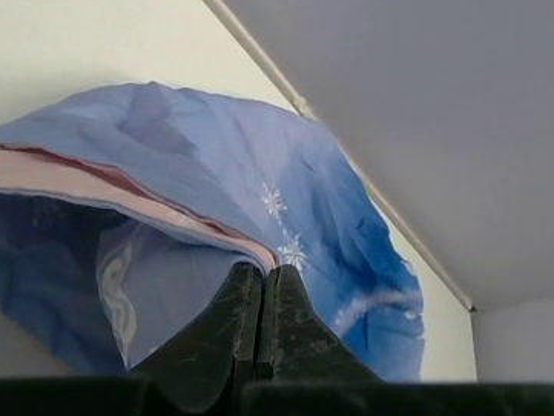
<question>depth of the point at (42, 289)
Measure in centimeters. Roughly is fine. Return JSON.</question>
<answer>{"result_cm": 26}</answer>
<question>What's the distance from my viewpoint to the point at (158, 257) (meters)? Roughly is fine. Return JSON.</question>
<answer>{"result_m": 0.20}</answer>
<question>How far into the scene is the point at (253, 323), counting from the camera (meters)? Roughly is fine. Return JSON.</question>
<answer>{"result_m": 0.11}</answer>
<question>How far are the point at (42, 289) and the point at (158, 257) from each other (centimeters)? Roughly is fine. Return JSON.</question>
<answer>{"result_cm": 9}</answer>
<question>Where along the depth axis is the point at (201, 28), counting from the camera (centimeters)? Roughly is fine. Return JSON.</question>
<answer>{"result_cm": 47}</answer>
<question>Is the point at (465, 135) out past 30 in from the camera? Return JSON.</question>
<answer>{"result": false}</answer>
